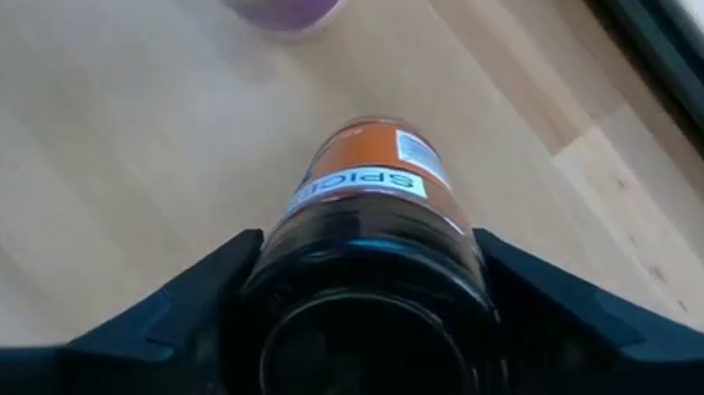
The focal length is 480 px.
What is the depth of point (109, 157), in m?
0.193
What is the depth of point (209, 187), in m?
0.191
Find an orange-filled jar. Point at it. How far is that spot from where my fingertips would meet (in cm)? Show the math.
Where the fingertips would meet: pixel (365, 249), depth ≈ 10.9 cm
Orange-filled jar: pixel (362, 332), depth ≈ 6.8 cm
Ahead = object depth − fingertip depth = 6.8 − 10.9 = -4.1 cm
Right of the fingertips ≈ -0.4 cm
Down from the fingertips ≈ 0.5 cm
Total distance = √(ahead² + right² + down²) = √((-4.1)² + (-0.4)² + 0.5²) = 4.1 cm
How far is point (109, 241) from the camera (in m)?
0.198
